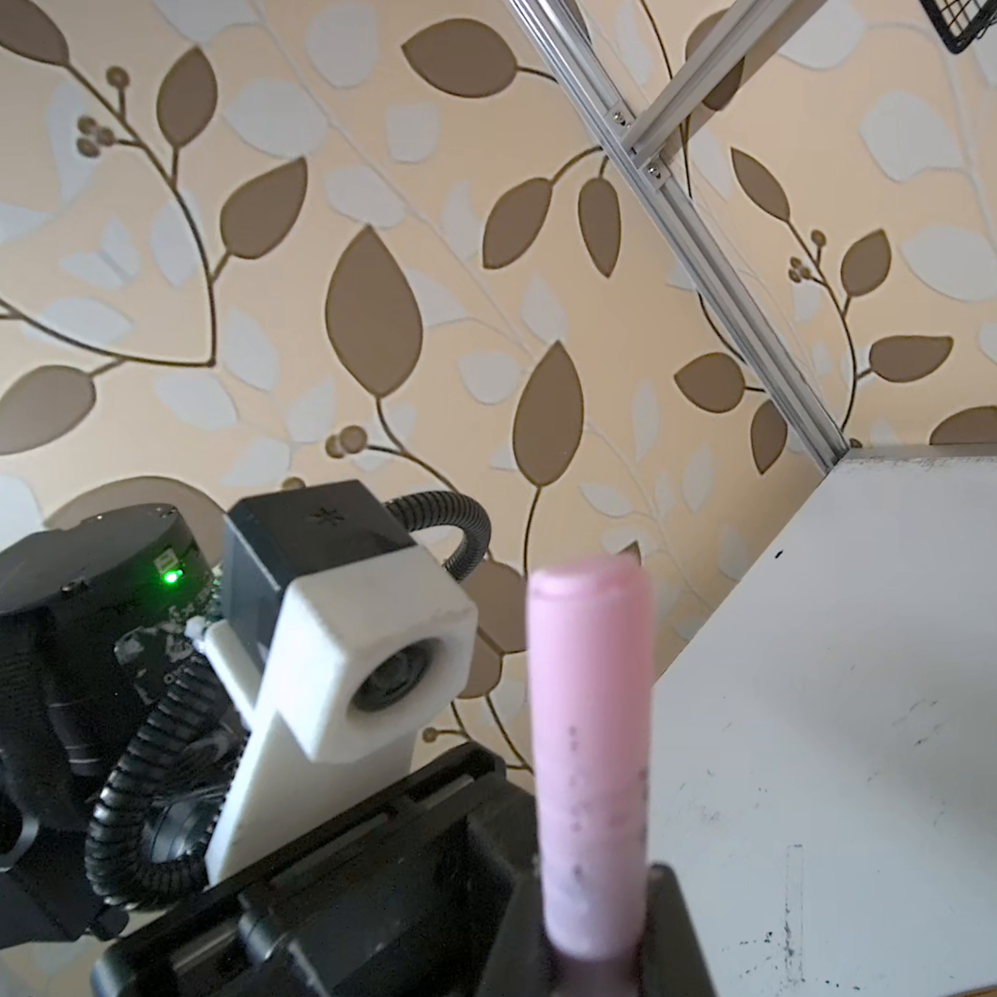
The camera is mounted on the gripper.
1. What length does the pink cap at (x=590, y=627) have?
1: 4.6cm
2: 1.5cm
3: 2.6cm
1
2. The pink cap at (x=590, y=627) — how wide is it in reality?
1.3cm
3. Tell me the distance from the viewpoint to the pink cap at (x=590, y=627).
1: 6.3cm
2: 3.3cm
1
